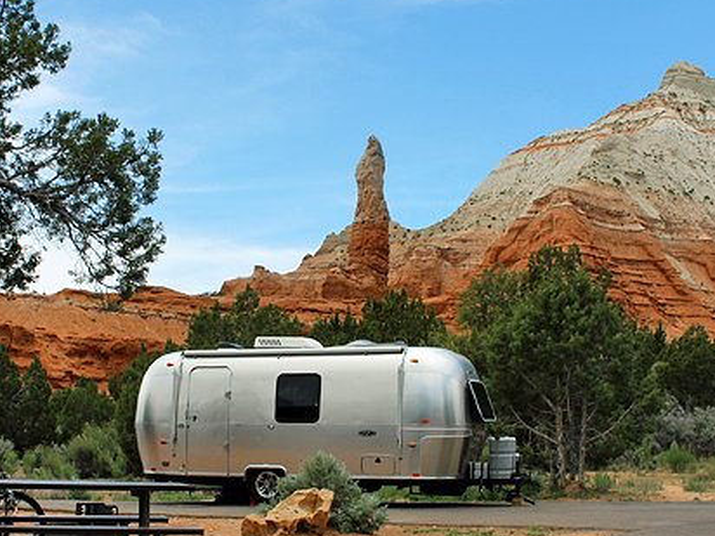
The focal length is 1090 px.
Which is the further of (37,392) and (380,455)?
(37,392)

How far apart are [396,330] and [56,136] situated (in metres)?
22.9

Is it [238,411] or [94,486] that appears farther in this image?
[238,411]

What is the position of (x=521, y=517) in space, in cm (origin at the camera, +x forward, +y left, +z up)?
(1544, -227, -348)

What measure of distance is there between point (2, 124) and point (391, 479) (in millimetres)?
9877

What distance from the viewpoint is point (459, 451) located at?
56.8 ft

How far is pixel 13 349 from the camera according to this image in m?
76.7

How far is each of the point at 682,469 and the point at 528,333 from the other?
10346mm

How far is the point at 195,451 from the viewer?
18473 mm

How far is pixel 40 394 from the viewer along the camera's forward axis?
32.1 metres

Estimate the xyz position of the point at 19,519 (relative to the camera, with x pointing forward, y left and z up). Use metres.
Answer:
(8.03, 2.53, -1.89)

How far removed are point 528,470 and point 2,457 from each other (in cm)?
1261

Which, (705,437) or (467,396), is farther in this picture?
(705,437)

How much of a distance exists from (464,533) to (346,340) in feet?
67.2

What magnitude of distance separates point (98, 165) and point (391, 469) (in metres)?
9.19

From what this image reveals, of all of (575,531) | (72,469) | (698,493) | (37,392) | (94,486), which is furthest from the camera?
(37,392)

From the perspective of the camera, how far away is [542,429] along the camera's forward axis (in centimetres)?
2311

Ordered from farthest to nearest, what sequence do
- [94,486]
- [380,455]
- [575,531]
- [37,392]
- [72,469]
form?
[37,392] → [72,469] → [380,455] → [575,531] → [94,486]

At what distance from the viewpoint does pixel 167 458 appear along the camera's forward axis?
18.7 m

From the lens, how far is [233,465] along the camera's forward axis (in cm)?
1831

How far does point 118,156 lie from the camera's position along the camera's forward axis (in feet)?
31.9

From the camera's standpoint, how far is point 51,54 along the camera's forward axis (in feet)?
32.1

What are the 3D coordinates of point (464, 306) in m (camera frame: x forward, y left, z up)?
(53.03, -5.09, -1.84)
